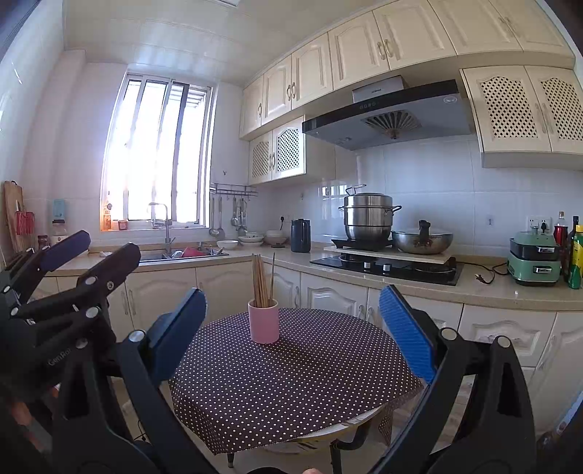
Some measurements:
- closest between the spot at [133, 204] and the spot at [374, 221]: the spot at [374, 221]
- farther item, the spot at [411, 89] vs the spot at [397, 72]: the spot at [397, 72]
- depth of the spot at [323, 177]: 1607 mm
- the spot at [323, 177] / the spot at [374, 221] distance: 647 mm
- distance camera to the spot at [383, 103]: 836 mm
